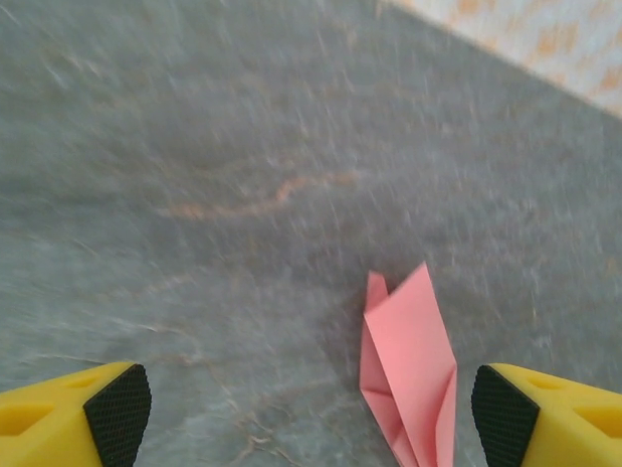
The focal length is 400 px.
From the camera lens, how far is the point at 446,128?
0.437 m

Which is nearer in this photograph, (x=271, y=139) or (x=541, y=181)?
(x=271, y=139)

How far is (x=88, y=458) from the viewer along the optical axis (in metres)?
0.069

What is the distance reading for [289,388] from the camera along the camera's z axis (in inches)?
11.05

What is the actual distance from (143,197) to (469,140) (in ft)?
1.164

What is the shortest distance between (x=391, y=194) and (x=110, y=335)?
0.260 meters

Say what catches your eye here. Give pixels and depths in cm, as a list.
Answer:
- plane [411, 359]: 32.8 cm

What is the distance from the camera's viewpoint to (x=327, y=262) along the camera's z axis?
1.061 feet

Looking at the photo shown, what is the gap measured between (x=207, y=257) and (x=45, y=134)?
0.133 m

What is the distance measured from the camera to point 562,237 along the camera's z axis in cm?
47.4

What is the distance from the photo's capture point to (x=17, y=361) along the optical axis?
21.8cm

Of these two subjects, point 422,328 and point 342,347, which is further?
point 422,328

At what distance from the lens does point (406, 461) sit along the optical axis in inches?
11.74

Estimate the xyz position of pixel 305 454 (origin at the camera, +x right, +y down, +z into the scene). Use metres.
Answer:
(-0.004, 0.154, 0.273)

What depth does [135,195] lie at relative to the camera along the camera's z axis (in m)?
0.271

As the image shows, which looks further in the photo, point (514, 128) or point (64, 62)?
point (514, 128)

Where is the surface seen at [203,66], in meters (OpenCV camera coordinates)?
(-0.089, -0.137, 0.324)

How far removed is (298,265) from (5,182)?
7.93 inches
